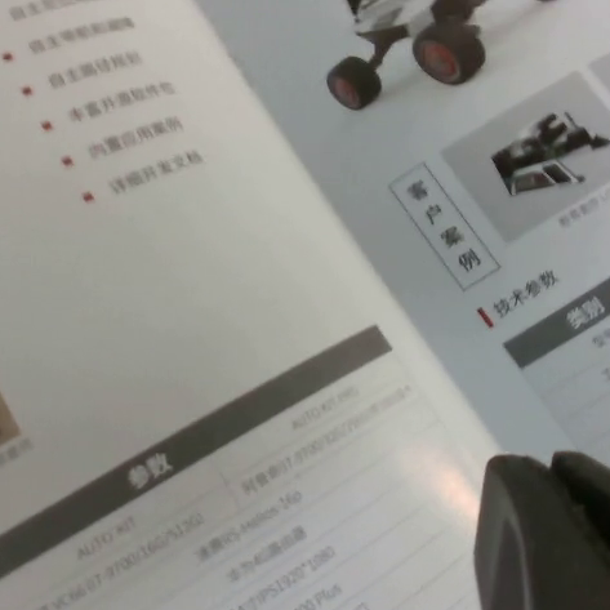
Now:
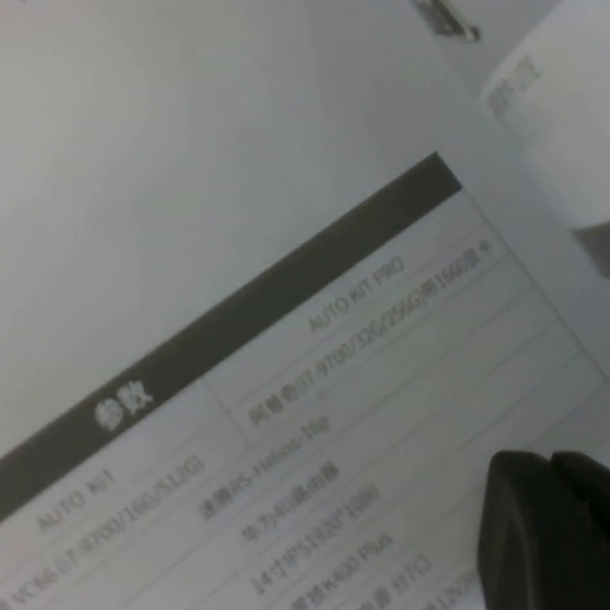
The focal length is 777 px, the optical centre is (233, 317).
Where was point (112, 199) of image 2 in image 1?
[131, 349]
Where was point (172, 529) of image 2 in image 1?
[167, 569]
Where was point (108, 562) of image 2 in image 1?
[125, 592]
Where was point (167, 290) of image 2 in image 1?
[165, 409]
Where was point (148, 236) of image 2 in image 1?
[154, 373]
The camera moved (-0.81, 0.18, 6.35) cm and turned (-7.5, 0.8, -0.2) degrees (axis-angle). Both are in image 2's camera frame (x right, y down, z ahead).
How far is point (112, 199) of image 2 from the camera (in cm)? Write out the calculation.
Same point in image 1: (131, 349)
Lens distortion: small
With the camera's turn undone = (131, 349) rotated by (7.5, -0.8, 0.2) degrees = (120, 247)
Parallax in y = 247 - 199 = 48 px
Pixels from centre = 247 - 317 = -70 px
Depth = (focal length * move down - pixels from centre * move ahead) / parallax = (777 * 0.18 - (-70) * 6.35) / 48 = (139.86 - (-444.5)) / 48 = 584.36 / 48 = 12.2 cm
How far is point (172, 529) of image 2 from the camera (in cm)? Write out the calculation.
Same point in image 1: (167, 569)
Lens distortion: small
With the camera's turn undone = (167, 569) rotated by (7.5, -0.8, 0.2) degrees = (158, 461)
Parallax in y = 461 - 529 = -68 px
Pixels from centre = 461 - 317 = 144 px
Depth = (focal length * move down - pixels from centre * move ahead) / parallax = (777 * 0.18 - 144 * 6.35) / (-68) = (139.86 - 914.4) / (-68) = -774.54 / (-68) = 11.4 cm
